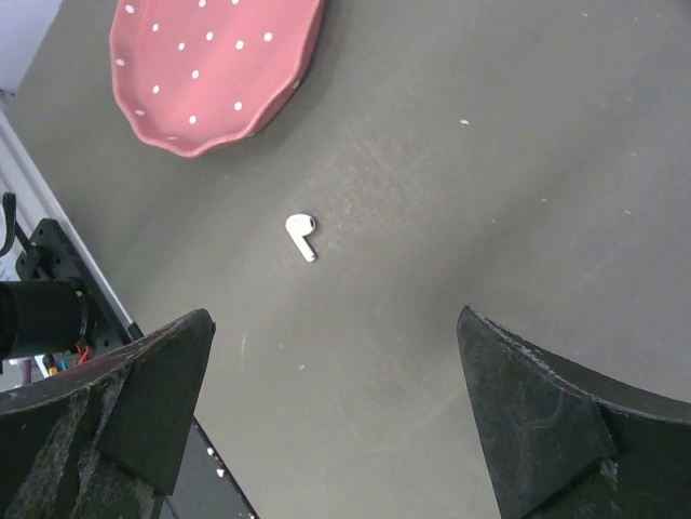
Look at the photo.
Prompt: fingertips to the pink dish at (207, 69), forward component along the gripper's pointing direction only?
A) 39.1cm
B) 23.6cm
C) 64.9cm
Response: B

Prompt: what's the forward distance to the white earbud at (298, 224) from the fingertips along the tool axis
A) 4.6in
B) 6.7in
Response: A

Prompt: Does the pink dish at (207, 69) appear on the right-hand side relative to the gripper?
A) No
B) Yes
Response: A

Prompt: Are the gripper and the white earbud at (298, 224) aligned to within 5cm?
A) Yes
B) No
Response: B

